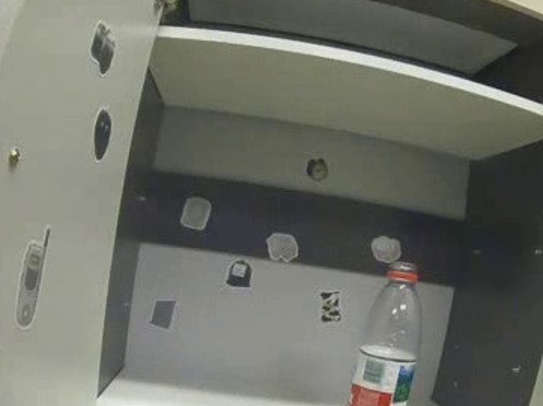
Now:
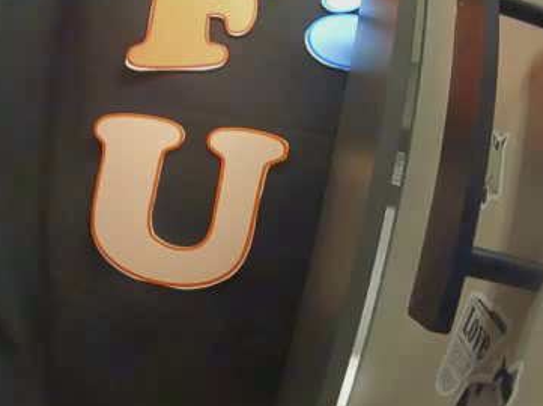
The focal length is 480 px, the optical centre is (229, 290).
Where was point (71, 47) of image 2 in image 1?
out of view
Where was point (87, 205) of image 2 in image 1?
out of view
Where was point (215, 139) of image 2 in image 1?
hidden
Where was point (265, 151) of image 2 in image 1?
hidden
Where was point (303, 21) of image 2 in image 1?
hidden
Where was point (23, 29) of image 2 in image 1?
out of view
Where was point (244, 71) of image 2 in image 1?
hidden
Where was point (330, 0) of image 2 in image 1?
hidden
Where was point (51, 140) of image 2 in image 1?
out of view
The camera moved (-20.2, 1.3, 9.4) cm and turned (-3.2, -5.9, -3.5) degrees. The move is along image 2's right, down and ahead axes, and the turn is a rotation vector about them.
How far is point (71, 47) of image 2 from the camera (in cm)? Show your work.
In image 1: out of view, so can't triangulate
Depth by eye ≈ 76.8 cm
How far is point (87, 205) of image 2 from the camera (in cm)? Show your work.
In image 1: out of view, so can't triangulate
Depth by eye ≈ 80.7 cm
